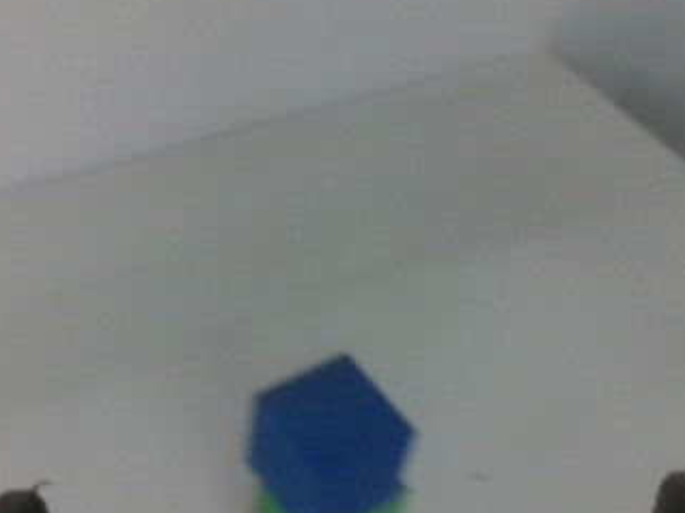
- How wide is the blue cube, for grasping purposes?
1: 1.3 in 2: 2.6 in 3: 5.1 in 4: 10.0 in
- 2
